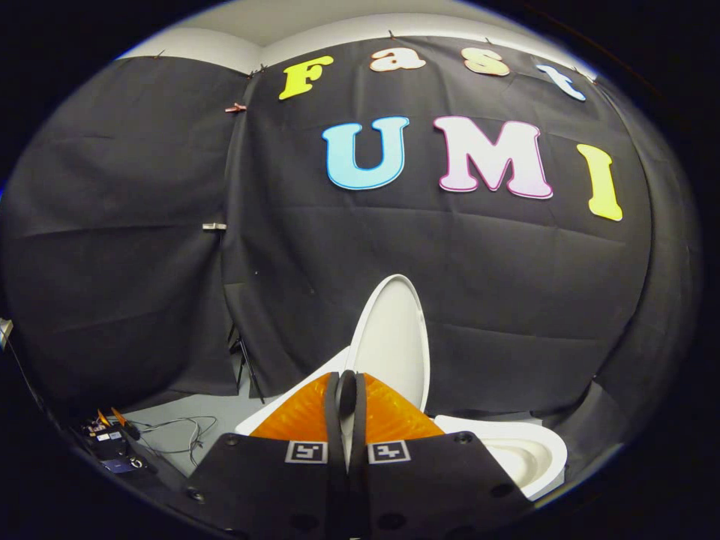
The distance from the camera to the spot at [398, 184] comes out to 705 millimeters.
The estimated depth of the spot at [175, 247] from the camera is 787 millimeters.
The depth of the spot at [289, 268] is 900 millimeters.
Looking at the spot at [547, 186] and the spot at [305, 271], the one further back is the spot at [305, 271].
